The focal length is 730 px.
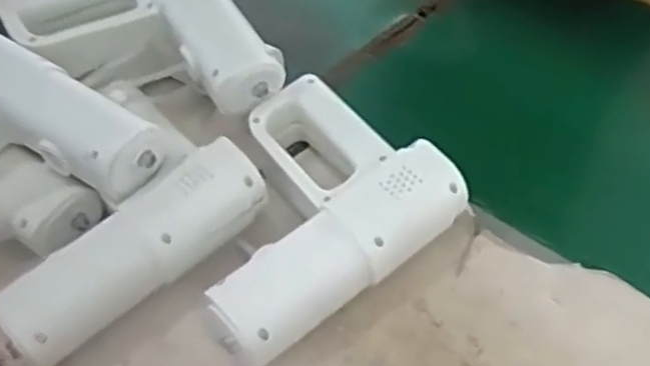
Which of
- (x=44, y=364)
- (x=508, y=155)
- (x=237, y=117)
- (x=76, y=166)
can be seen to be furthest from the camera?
(x=508, y=155)

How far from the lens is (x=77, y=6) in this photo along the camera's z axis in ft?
2.252

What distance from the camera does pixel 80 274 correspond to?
1.716 feet

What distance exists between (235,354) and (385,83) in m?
0.383

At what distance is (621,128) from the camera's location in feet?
2.769

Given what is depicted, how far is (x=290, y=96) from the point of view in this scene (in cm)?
63.8

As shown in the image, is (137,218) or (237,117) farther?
(237,117)

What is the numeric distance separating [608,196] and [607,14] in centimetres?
21.3

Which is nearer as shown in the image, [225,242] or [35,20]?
[225,242]

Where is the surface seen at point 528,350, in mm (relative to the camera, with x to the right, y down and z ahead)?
(146, 121, 520)

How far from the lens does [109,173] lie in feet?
1.831

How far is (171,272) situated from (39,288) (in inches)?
3.65

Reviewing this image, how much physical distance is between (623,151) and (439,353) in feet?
1.468

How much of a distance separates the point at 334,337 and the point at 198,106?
293mm

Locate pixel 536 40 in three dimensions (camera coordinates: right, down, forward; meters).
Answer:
(0.244, -0.165, 0.836)

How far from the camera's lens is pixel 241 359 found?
20.12 inches

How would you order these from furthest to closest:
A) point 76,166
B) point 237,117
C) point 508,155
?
point 508,155
point 237,117
point 76,166

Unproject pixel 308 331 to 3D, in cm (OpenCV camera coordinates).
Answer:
(-1.2, 10.8, 52.8)

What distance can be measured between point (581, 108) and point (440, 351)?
1.438 ft

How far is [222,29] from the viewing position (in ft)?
2.020

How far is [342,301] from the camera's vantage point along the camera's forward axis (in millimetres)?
527

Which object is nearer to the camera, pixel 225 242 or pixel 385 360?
pixel 385 360

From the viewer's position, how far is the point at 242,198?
22.56 inches
